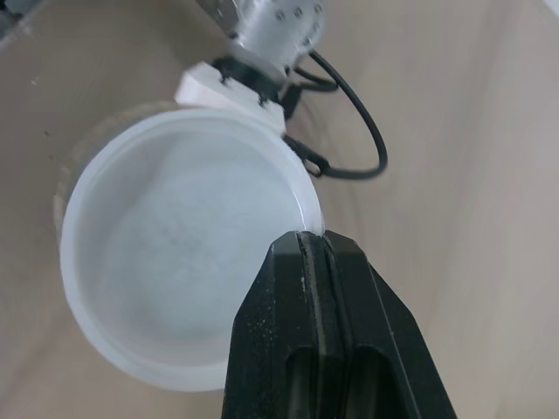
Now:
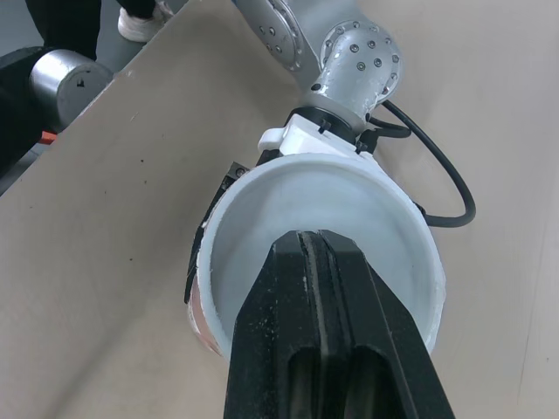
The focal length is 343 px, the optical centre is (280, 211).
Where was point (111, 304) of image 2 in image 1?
[7, 259]
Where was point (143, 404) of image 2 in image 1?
[48, 363]
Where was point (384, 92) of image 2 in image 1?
[306, 43]
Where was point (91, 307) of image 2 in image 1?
out of view
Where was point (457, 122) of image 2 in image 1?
[386, 84]
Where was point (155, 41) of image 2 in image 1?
out of view
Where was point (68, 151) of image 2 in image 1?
out of view
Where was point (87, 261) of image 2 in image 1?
out of view
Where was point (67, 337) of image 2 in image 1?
out of view
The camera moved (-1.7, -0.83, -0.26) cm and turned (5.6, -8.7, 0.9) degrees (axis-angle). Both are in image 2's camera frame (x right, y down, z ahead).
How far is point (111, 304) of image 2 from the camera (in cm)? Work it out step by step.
In image 1: (7, 259)
Lens distortion: small
Corrected for the turn = (7, 259) rotated by (-5.6, 8.7, -0.9) degrees = (80, 291)
Parallax in x = 80 − 111 = -31 px
Pixels from centre = 80 − 280 = -200 px
Depth = (focal length × move right − pixels from centre × move ahead) ÷ parallax = (343 × (-1.7) − (-200) × (-0.26)) ÷ (-31) = (-583.1 − 52) ÷ (-31) = -635.1 ÷ (-31) = 20.5 cm
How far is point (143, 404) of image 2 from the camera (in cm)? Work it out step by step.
In image 1: (48, 363)
Lens distortion: small
Corrected for the turn = (48, 363) rotated by (-5.6, 8.7, -0.9) degrees = (111, 393)
Parallax in x = 111 − 143 = -32 px
Pixels from centre = 111 − 280 = -169 px
Depth = (focal length × move right − pixels from centre × move ahead) ÷ parallax = (343 × (-1.7) − (-169) × (-0.26)) ÷ (-32) = (-583.1 − 43.94) ÷ (-32) = -627.04 ÷ (-32) = 19.6 cm
